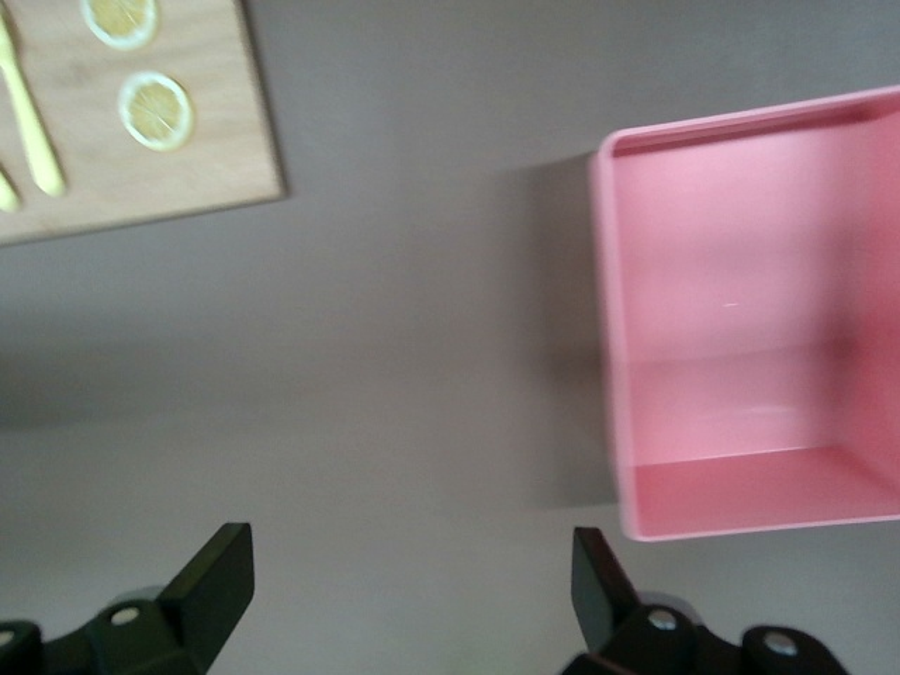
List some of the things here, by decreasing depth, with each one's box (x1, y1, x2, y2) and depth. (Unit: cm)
yellow-green plastic utensil: [0, 170, 21, 212], 47.2 cm
pink plastic bin: [592, 87, 900, 540], 47.1 cm
yellow-green plastic utensil: [0, 3, 66, 195], 46.5 cm
lemon slice: [118, 72, 194, 152], 44.9 cm
wooden cutting board: [0, 0, 283, 245], 44.6 cm

